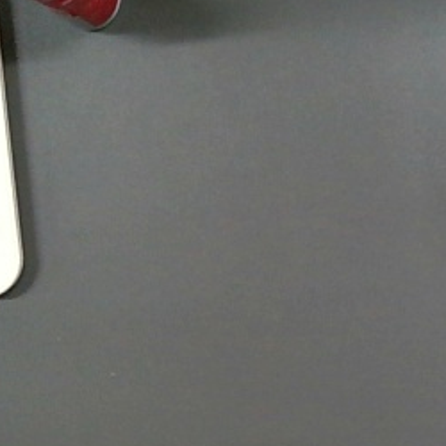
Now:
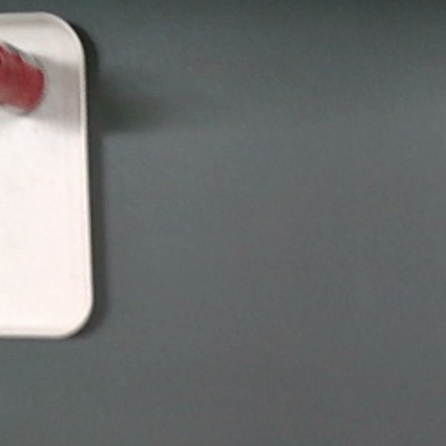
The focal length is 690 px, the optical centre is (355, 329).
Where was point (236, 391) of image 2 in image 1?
[175, 344]
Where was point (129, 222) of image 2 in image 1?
[53, 175]
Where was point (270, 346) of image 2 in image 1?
[207, 296]
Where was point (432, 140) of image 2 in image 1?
[359, 73]
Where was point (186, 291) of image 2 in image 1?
[117, 244]
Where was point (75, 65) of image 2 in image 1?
out of view
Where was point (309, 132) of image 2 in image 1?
[233, 72]
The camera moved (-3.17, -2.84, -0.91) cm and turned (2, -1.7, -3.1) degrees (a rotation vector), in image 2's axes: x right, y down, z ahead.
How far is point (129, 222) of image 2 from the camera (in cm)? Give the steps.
In image 1: (53, 175)
Lens distortion: small
Corrected for the turn = (53, 175) rotated by (-2, 1.7, 3.1) degrees = (87, 187)
Disparity in x = 87 - 129 = -42 px
Pixels from centre = 87 - 355 = -268 px
Depth = (focal length * move right - pixels from centre * move ahead) / disparity = (690 * (-3.17) - (-268) * (-0.91)) / (-42) = (-2187.3 - 243.88) / (-42) = -2431.18 / (-42) = 57.9 cm
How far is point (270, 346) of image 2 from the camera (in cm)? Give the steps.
In image 1: (207, 296)
Lens distortion: small
Corrected for the turn = (207, 296) rotated by (-2, 1.7, 3.1) degrees = (230, 313)
Disparity in x = 230 - 270 = -40 px
Pixels from centre = 230 - 355 = -125 px
Depth = (focal length * move right - pixels from centre * move ahead) / disparity = (690 * (-3.17) - (-125) * (-0.91)) / (-40) = (-2187.3 - 113.75) / (-40) = -2301.05 / (-40) = 57.5 cm
